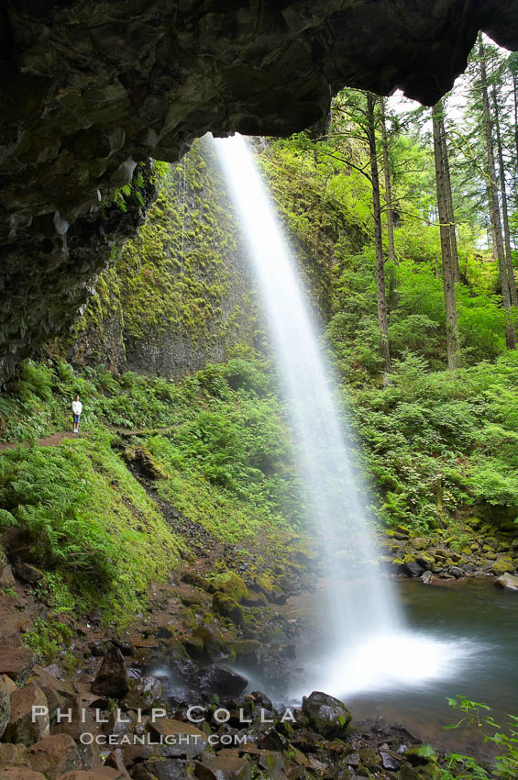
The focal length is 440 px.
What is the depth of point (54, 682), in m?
3.717
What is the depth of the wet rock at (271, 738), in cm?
414.1
